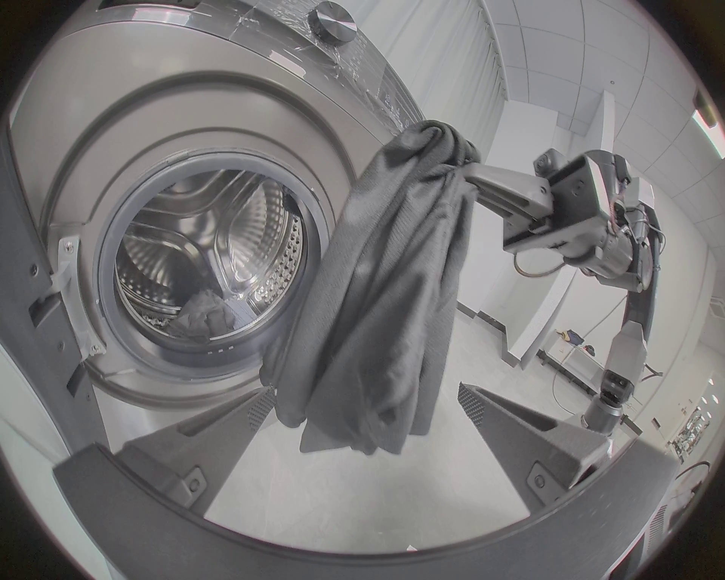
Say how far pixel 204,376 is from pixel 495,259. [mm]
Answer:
Straight line: 2642 millimeters.
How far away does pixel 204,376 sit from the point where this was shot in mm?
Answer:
The camera is 238 millimeters from pixel 204,376.
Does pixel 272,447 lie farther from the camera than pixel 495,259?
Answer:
nope
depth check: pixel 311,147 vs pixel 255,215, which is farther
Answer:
Pixel 255,215 is deeper.
